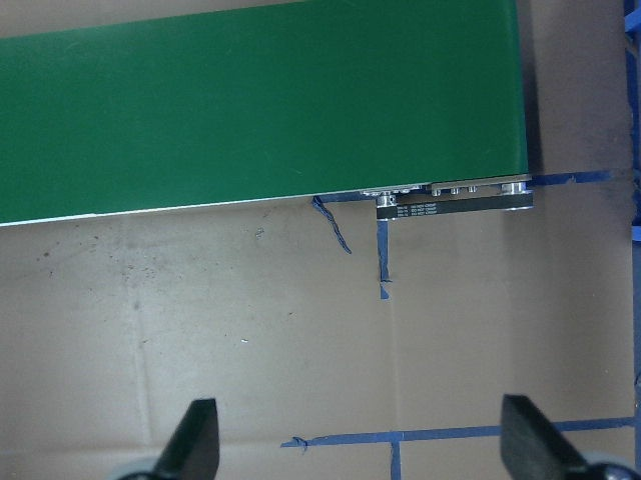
Of the point at (140, 456) and the point at (243, 166), the camera is farther from the point at (140, 456).
The photo places the point at (443, 374) at a depth of 45 centimeters.
The direct distance between the point at (140, 456) and the point at (311, 185) works out to 33 centimeters.
From the lens, the point at (91, 130) is about 38 centimeters away.
The distance between the lens and the point at (311, 185) is 37 centimeters.
The distance from the camera to the point at (391, 214) comes out to 40 centimeters.
